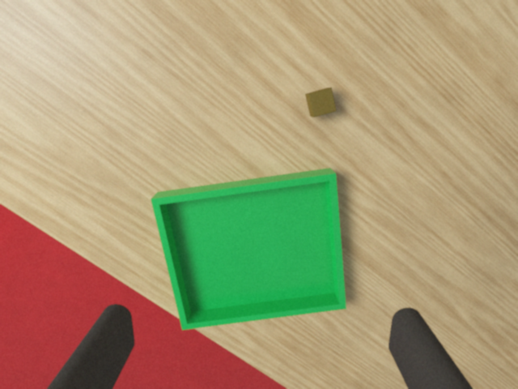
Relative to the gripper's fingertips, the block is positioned 2.2 inches to the right, 2.0 inches up and 10.7 inches forward.
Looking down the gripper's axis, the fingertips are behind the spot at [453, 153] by 11.8 inches.
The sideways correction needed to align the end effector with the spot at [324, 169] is 2.7 inches to the right.
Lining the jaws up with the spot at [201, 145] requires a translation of 2.6 inches to the left and 0.2 inches up.
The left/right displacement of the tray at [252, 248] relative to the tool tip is 0.4 inches to the left.
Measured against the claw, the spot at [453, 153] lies right.
